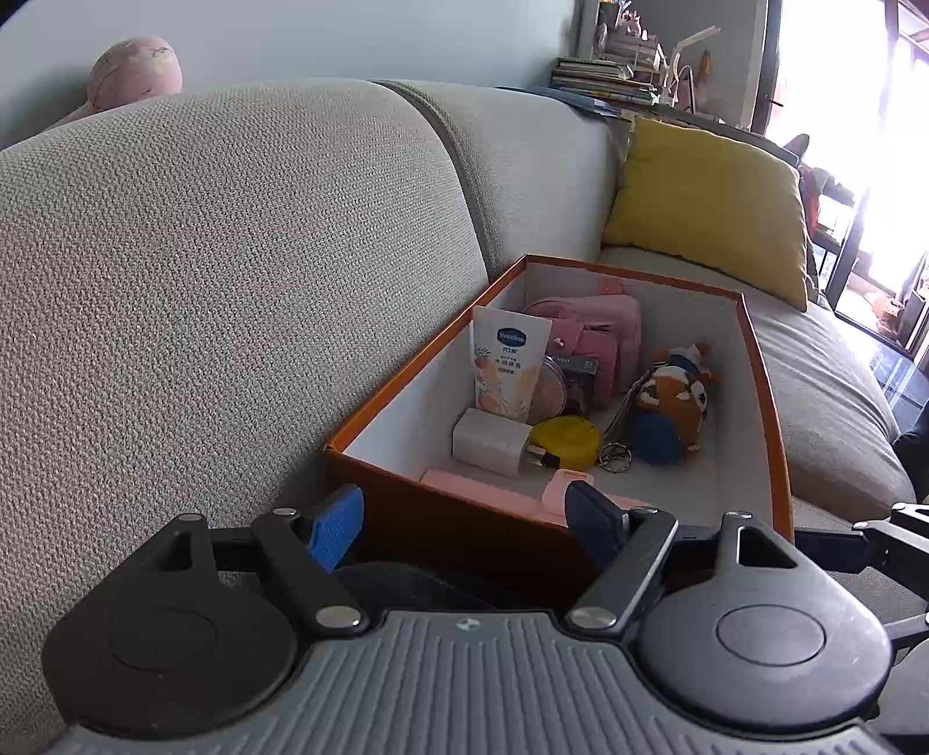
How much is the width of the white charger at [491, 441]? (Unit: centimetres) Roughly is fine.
Approximately 5 centimetres.

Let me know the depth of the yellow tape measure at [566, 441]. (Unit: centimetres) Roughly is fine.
Approximately 32 centimetres.

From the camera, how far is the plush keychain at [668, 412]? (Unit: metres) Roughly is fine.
Approximately 0.31 metres.

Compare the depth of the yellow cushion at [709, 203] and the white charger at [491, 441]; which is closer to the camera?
The white charger.

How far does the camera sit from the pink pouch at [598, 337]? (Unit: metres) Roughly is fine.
Approximately 0.36 metres.

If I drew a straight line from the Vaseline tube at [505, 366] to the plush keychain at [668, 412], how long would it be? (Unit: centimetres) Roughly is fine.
Approximately 13 centimetres.

